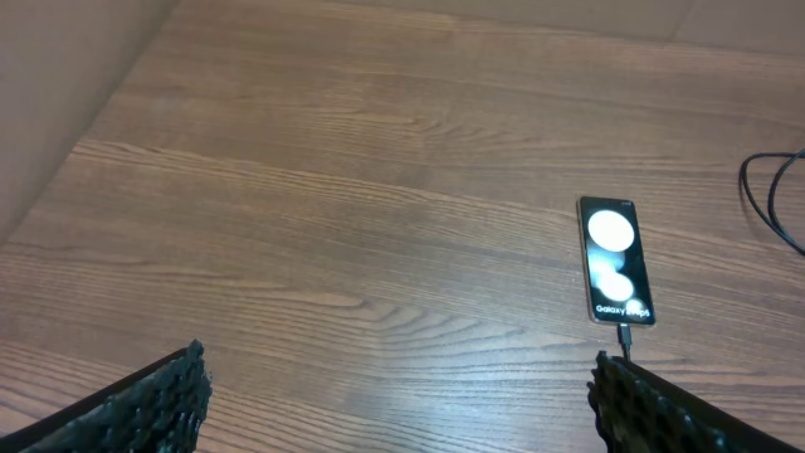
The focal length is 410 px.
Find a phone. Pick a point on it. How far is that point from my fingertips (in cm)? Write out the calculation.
Where the fingertips would meet: at (399, 372), depth ≈ 9.5 cm
Phone: at (619, 295), depth ≈ 47.2 cm
Ahead = object depth − fingertip depth = 47.2 − 9.5 = 37.7 cm
Right of the fingertips ≈ 25.1 cm
Down from the fingertips ≈ 4.5 cm
Distance = √(ahead² + right² + down²) = √(37.7² + 25.1² + 4.5²) = 45.5 cm
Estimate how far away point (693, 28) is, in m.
0.66
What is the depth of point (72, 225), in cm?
51.9
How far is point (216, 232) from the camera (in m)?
0.51
